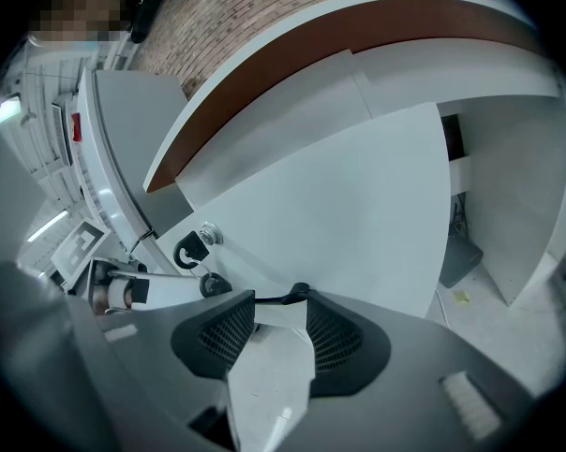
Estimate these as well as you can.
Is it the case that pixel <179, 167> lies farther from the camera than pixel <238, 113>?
yes
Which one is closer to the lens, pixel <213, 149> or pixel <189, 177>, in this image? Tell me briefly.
Should be pixel <213, 149>.
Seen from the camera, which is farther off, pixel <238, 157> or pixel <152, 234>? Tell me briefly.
Pixel <152, 234> is further.
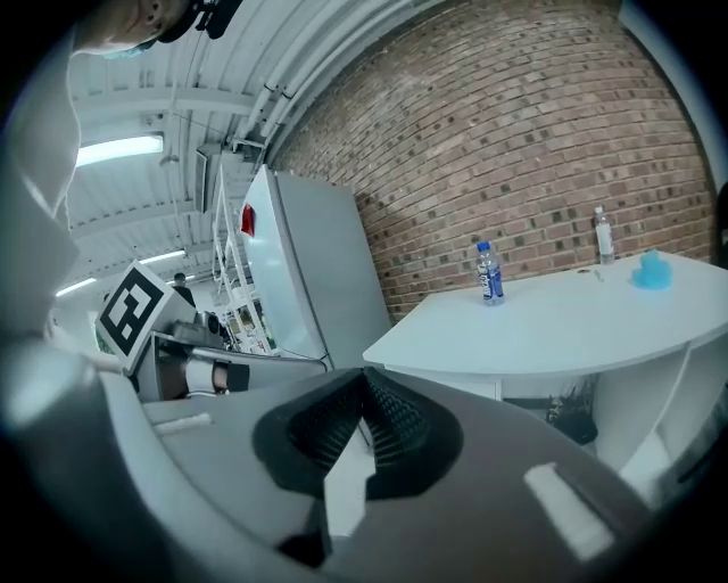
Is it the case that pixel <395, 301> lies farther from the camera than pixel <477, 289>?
yes
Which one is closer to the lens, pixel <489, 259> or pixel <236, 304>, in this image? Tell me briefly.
Should be pixel <489, 259>.
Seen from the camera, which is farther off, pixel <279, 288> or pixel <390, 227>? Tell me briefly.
Pixel <390, 227> is further.
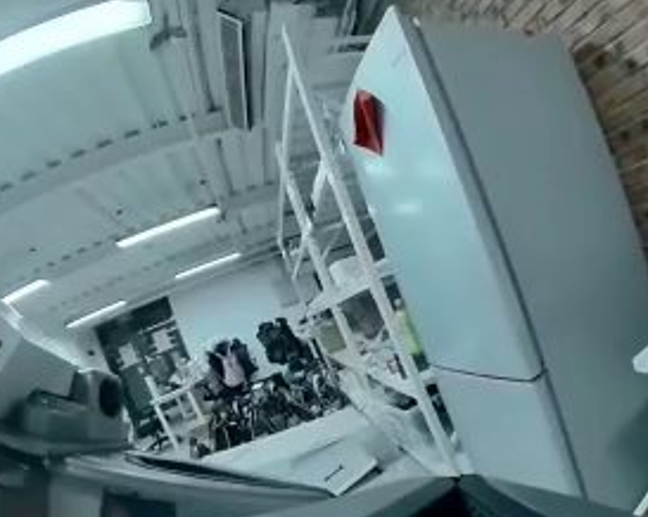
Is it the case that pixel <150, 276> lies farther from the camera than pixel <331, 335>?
yes
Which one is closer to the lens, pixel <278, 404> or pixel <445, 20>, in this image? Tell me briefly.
Should be pixel <445, 20>.
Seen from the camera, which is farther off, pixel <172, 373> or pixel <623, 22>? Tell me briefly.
Pixel <172, 373> is further.
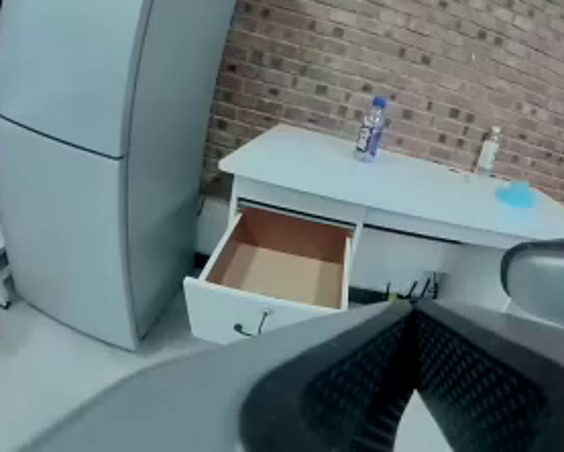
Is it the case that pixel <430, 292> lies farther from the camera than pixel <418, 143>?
yes
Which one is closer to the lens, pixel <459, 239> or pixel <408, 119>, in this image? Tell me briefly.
Should be pixel <459, 239>.
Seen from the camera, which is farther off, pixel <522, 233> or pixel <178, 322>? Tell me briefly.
Pixel <178, 322> is further.
